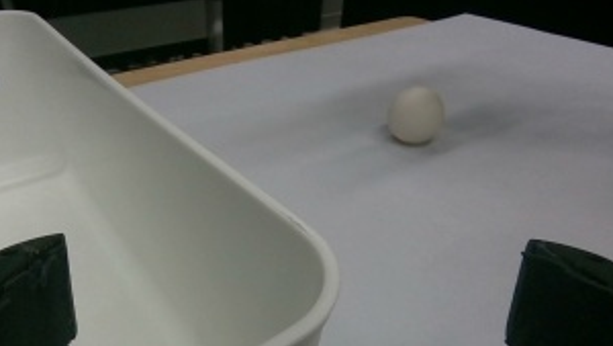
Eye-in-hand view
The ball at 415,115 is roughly 4.0 cm across.
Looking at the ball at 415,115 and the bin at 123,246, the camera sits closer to the bin.
